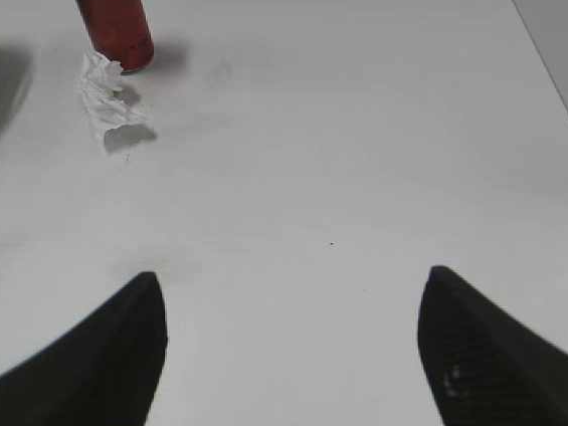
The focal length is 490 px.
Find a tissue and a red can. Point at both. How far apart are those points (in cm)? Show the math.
Tissue: at (101, 79), depth ≈ 44.8 cm
Red can: at (112, 9), depth ≈ 44.8 cm
Gap across the image ≈ 6.4 cm
Depth gap = 44.8 − 44.8 = 0.0 cm
Straight-line distance = √(gap across the image² + depth gap²) = √(6.4² + 0.0²) = 6.4 cm
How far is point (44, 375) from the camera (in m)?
0.08
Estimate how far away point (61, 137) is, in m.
0.45
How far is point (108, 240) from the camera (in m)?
0.39
